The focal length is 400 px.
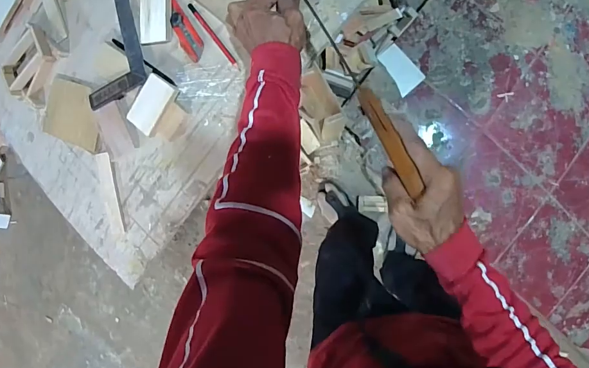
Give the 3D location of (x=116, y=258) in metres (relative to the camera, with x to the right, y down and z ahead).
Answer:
(-0.320, 0.134, 0.650)

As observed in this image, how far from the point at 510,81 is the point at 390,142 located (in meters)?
0.892

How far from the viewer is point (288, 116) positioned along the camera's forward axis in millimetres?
425

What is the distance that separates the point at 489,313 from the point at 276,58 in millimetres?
353

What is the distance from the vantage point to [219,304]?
282 millimetres

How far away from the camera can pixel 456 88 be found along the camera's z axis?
3.535 feet

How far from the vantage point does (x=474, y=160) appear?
43.09 inches

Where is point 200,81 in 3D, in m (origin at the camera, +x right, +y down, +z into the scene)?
(-0.145, -0.154, 0.578)

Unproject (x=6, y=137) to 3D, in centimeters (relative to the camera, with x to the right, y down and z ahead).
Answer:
(-61.9, -9.0, 67.6)

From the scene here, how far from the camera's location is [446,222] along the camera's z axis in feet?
1.161

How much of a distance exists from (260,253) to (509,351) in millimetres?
266

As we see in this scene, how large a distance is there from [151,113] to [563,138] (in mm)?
1159

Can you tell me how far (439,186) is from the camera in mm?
349

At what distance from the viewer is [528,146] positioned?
1.049 meters

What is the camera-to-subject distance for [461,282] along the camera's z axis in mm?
351

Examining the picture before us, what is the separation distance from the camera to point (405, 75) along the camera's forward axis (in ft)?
3.581
